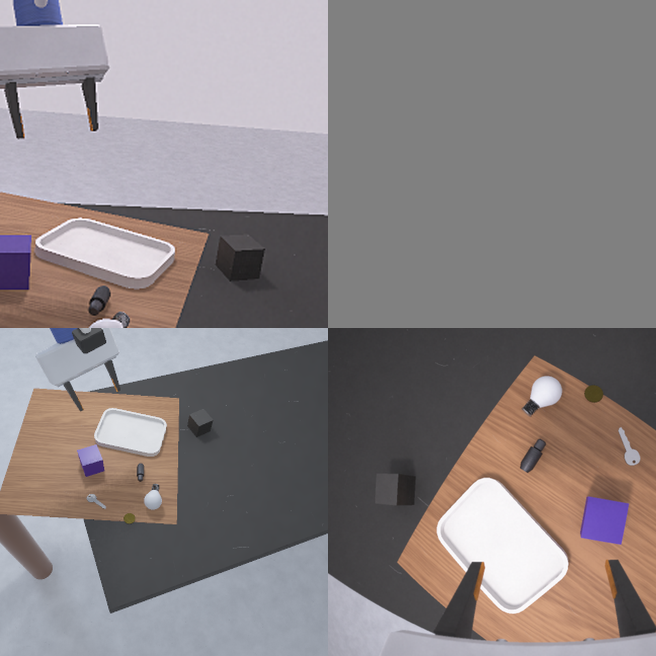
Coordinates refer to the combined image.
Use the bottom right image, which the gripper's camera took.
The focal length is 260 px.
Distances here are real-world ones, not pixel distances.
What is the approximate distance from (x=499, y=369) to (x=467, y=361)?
5.7 cm

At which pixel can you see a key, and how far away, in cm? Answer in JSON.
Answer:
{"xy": [629, 452], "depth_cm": 28.2}

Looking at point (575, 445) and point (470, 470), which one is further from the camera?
point (470, 470)

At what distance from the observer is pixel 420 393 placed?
38.3 centimetres

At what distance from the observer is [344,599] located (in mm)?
1474

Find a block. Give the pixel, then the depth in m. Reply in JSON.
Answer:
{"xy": [604, 520], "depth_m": 0.252}

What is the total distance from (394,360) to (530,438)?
0.969 ft

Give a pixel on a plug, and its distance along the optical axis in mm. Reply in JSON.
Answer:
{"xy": [532, 456], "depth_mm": 306}

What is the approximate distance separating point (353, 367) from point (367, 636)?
1.641 meters

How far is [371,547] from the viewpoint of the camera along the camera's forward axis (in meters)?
0.405

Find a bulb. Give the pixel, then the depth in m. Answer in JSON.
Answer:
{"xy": [543, 394], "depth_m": 0.288}

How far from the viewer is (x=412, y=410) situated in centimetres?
38.6

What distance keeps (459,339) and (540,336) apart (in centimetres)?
13.0

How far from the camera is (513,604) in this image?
32.2cm

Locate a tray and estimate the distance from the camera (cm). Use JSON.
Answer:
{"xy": [502, 545], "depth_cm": 32.9}

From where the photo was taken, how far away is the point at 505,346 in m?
0.342

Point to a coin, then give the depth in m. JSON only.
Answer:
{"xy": [594, 393], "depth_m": 0.298}

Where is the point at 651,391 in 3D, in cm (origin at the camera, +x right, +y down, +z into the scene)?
(20.5, -13.5, 27.6)

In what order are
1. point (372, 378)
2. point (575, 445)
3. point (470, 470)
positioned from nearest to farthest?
point (575, 445), point (470, 470), point (372, 378)

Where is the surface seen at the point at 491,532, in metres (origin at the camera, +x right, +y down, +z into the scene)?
(-0.001, 0.053, 0.334)

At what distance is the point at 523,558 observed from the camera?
1.050 feet

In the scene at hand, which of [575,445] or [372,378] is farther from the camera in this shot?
[372,378]

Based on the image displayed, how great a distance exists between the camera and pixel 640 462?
0.280 metres
